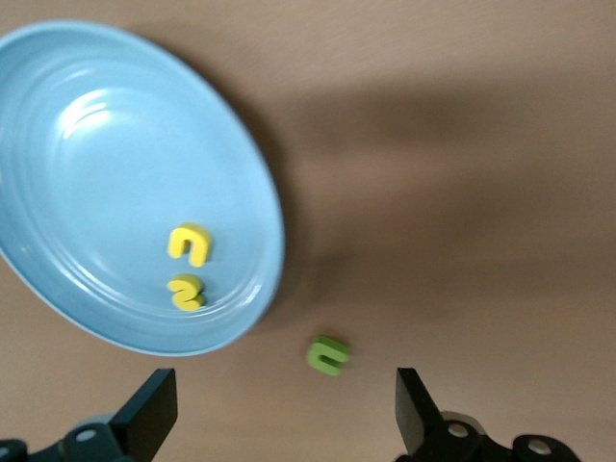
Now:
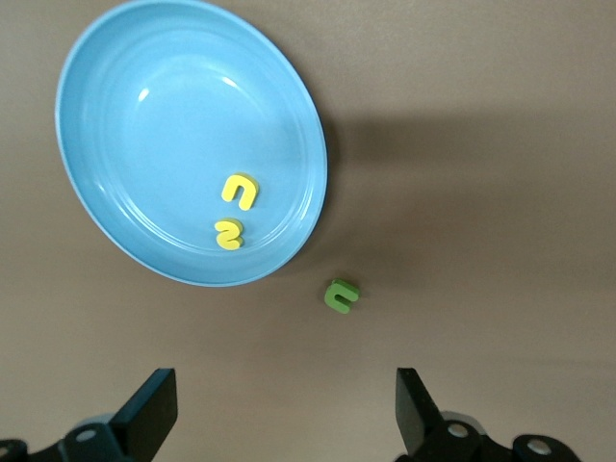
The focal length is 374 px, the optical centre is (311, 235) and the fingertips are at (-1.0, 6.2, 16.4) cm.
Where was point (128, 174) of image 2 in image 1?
[64, 230]
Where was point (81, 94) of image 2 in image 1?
out of view
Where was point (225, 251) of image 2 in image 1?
[185, 313]
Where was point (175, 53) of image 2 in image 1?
[90, 87]
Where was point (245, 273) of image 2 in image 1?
[210, 339]
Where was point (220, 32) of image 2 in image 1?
[132, 59]
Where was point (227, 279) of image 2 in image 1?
[191, 346]
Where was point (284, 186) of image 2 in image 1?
[239, 235]
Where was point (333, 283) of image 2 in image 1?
[316, 342]
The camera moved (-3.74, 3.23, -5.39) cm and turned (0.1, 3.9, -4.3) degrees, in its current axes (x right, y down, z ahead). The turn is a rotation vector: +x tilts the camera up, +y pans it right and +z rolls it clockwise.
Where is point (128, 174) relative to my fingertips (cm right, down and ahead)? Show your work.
Match in image 1: (64, 230)
Lens distortion: small
With the camera's turn undone = (64, 230) rotated by (-0.1, -3.9, 4.3) degrees = (27, 210)
Shift in x = 27 - 128 = -101 px
Pixels from centre = 27 - 311 = -284 px
Depth = (focal length * move right - pixels from centre * move ahead) / shift = (374 * (-3.74) - (-284) * (-5.39)) / (-101) = (-1398.76 - 1530.76) / (-101) = -2929.52 / (-101) = 29.0 cm
Right of the camera = (x - centre x) * depth / focal length = (128 - 311) * 29.0 / 374 = -14.2 cm
Down from the camera = (y - centre y) * depth / focal length = (174 - 235) * 29.0 / 374 = -4.7 cm
From the fingertips = (right, down, depth) - fingertips = (-14.2, -4.7, 29.0) - (-1.0, 6.2, 16.4) = (-13.2, -10.9, 12.6) cm
Between the fingers? no
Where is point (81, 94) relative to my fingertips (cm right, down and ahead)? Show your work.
Match in image 1: out of view, so can't triangulate
Depth by eye ≈ 25.8 cm
Right of the camera ≈ -16.0 cm
Down from the camera ≈ -9.8 cm
From the fingertips = (right, down, depth) - fingertips = (-16.0, -9.8, 25.8) - (-1.0, 6.2, 16.4) = (-15.0, -16.0, 9.4) cm
Between the fingers? no
